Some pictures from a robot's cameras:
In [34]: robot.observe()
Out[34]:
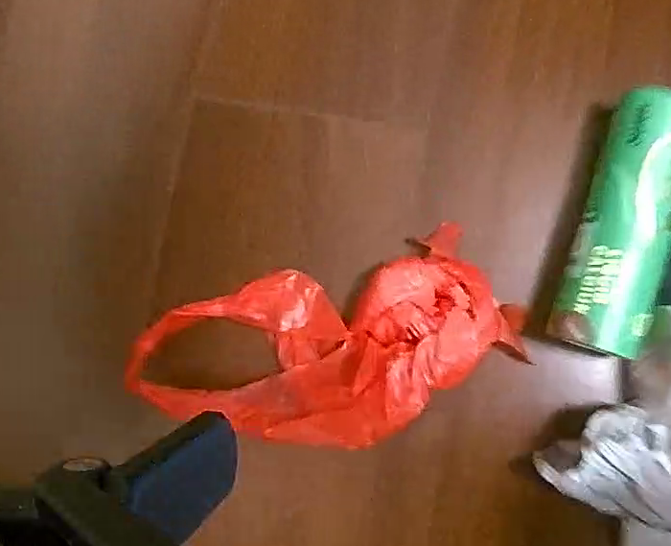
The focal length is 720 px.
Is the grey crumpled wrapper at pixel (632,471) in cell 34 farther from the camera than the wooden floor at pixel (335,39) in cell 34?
no
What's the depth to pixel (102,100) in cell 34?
43.6 cm
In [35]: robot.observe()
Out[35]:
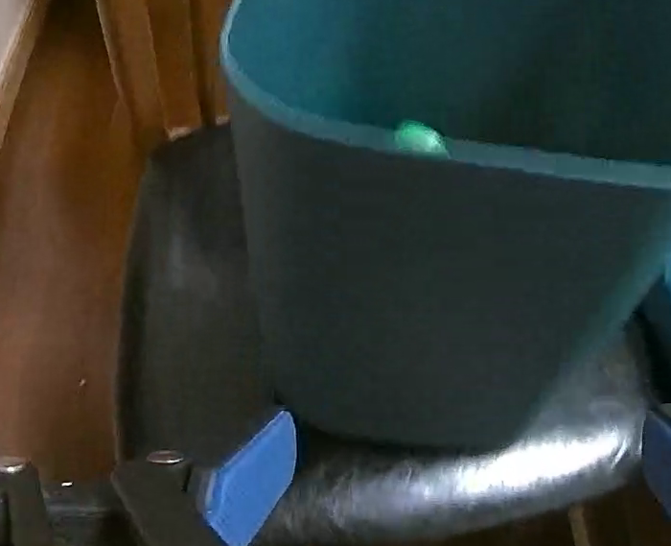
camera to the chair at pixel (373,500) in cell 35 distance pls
47.0 cm
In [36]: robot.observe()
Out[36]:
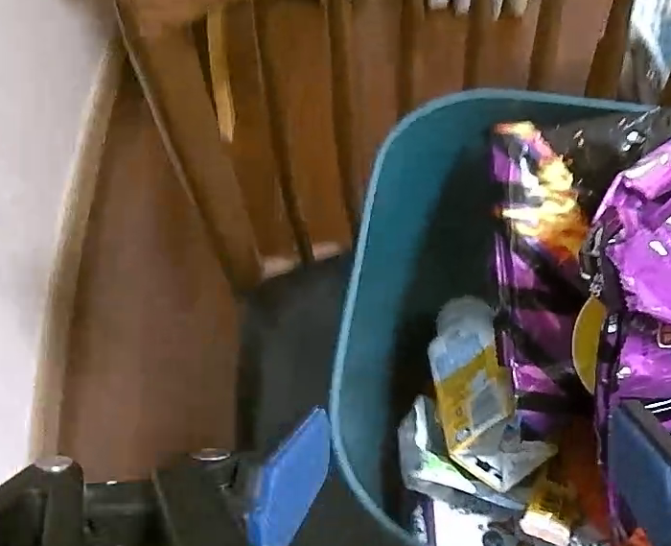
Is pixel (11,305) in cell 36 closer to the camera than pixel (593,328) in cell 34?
no
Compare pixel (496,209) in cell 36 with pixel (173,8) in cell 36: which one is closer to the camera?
pixel (496,209) in cell 36
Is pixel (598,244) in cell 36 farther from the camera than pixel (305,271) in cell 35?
no
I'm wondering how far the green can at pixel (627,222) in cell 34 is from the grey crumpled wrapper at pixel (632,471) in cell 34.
12.5 cm
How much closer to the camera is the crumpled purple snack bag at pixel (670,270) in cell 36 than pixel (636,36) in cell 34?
11.2 cm
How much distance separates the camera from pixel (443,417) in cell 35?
43.4 cm
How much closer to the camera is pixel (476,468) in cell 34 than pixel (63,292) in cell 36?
72.2 cm
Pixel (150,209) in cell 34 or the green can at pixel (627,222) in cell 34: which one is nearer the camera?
the green can at pixel (627,222) in cell 34
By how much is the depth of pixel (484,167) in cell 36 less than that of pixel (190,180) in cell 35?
25.0 cm
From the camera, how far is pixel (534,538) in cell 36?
36.2 cm
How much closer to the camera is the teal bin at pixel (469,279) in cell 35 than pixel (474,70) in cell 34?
10.7 cm
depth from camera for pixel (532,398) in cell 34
39.3 cm
